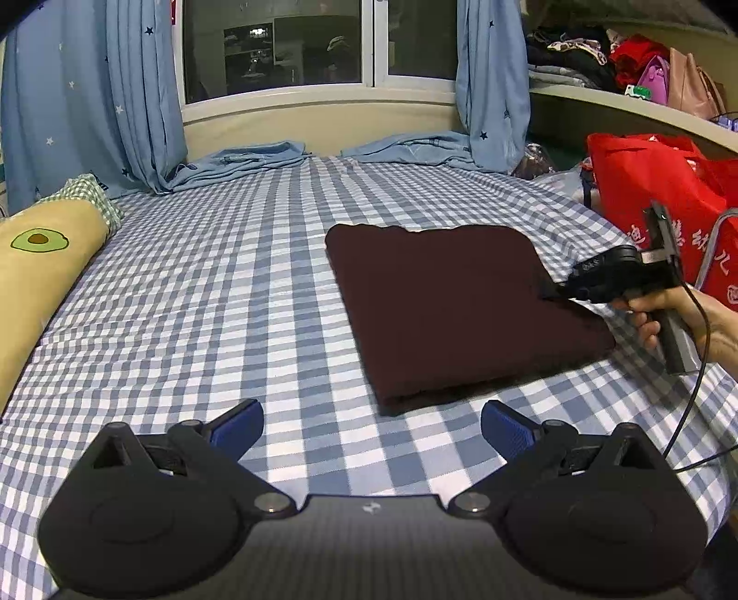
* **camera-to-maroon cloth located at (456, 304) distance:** 412 millimetres.
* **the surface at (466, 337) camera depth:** 362 millimetres.
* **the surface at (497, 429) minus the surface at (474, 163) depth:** -1017 millimetres.
